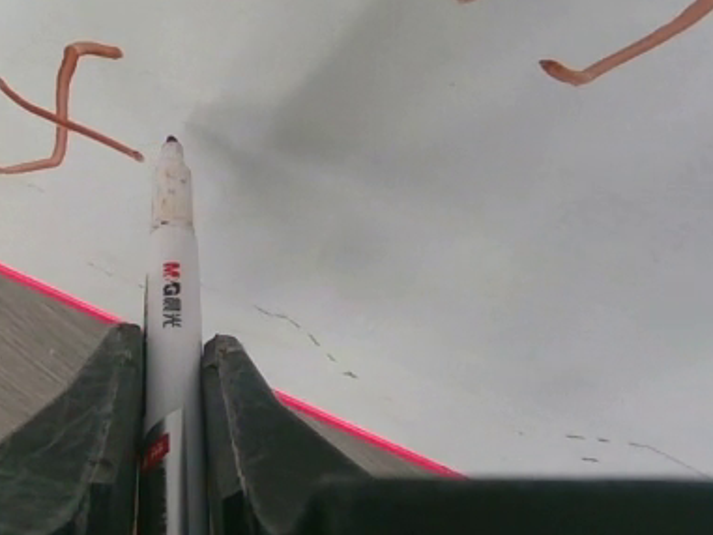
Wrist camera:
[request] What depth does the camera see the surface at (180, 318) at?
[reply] ~13.4 cm
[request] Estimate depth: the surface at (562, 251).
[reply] ~18.5 cm
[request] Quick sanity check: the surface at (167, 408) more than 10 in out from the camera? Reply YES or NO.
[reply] NO
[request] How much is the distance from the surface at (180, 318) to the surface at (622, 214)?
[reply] ~9.0 cm
